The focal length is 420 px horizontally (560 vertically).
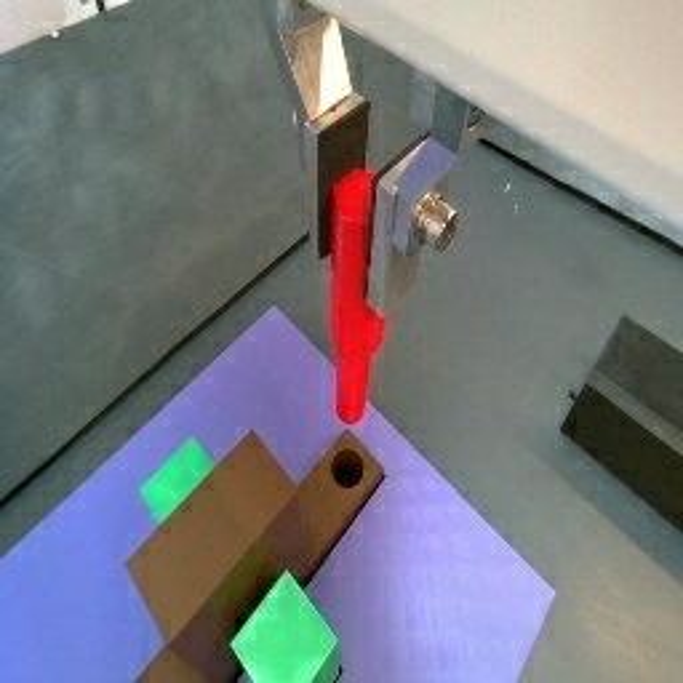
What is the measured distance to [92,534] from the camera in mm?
237

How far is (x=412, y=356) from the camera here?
1.201 feet

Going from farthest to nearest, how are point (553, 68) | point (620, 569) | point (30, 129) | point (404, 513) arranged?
1. point (30, 129)
2. point (620, 569)
3. point (404, 513)
4. point (553, 68)

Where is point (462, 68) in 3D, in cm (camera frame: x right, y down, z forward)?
(2.2, -3.4, 6.9)

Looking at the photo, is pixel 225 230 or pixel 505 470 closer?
pixel 505 470

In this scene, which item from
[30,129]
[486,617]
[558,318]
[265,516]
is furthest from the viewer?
[558,318]

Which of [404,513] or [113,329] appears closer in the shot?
[404,513]

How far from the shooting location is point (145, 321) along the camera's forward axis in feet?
1.162

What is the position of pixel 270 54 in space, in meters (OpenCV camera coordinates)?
(-0.063, -0.218, 0.417)

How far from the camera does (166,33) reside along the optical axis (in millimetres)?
365

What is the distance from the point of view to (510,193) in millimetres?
478

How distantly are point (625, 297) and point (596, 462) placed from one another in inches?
6.06

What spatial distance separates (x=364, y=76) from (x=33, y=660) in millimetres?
479

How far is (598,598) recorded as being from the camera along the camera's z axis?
0.266m

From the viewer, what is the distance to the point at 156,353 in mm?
358

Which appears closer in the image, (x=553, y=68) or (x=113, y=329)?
(x=553, y=68)

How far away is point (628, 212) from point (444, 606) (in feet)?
1.322

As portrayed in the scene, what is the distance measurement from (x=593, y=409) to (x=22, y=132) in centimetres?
44.7

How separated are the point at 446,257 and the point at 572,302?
122 mm

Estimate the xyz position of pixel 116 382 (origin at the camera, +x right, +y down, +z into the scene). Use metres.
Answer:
(-0.179, 0.024, 0.341)

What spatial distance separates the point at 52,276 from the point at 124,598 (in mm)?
202

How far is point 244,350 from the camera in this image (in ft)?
0.990

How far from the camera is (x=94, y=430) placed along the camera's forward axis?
0.334 m
